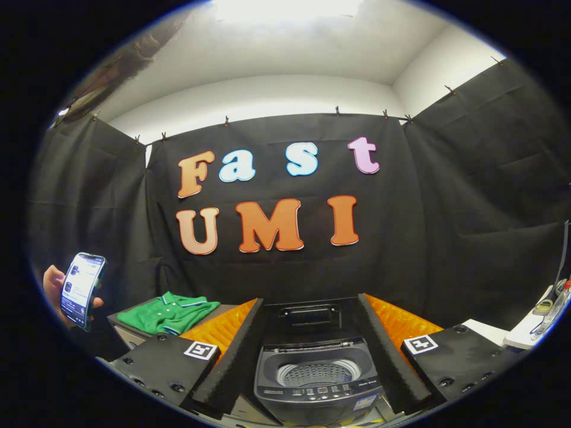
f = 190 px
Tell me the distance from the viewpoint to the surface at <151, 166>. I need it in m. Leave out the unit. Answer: 1.29
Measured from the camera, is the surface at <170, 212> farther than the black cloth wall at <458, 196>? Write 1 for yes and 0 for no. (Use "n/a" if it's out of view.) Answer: 1
